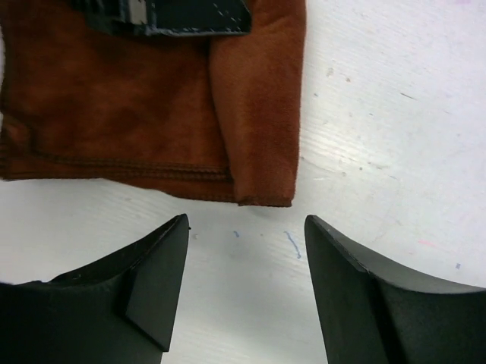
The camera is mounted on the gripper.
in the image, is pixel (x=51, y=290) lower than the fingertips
Yes.
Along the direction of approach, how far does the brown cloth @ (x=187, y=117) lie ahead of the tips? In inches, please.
About 3.4 inches.
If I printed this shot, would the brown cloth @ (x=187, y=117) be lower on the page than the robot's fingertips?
No.
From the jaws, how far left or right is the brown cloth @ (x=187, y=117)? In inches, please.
1.6 inches left.
